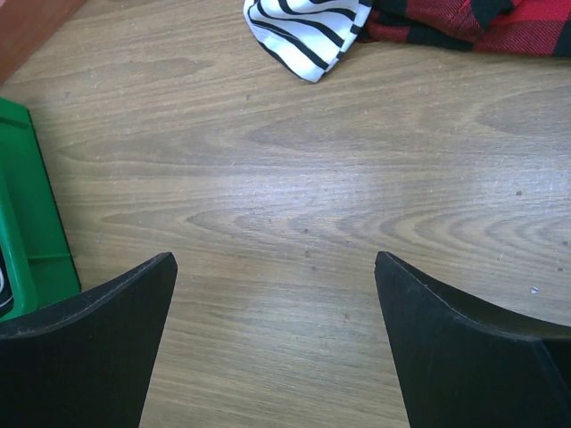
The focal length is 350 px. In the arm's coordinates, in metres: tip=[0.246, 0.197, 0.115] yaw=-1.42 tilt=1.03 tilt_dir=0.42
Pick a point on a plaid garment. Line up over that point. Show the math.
Plaid garment: pixel (530, 27)
Where the gripper would land: (338, 257)
Error right in the picture ≈ 0.117 m
Error up in the picture ≈ 0.125 m
Picture right, in the arm's axes = (cos(yaw), sin(yaw)) = (cos(-1.42), sin(-1.42)) = (0.150, -0.989)
Picture up, in the arm's axes = (-sin(yaw), cos(yaw)) = (0.989, 0.150)
Move = error right × picture right + error up × picture up = 0.117 × (0.150, -0.989) + 0.125 × (0.989, 0.150) = (0.141, -0.097) m
Target = tip + move = (0.246, 0.197) + (0.141, -0.097) = (0.387, 0.100) m
Distance to move = √(0.141² + (-0.097)²) = 0.171 m
Lined up already (within 0.02 m)? 0.171 ≥ 0.02, so no
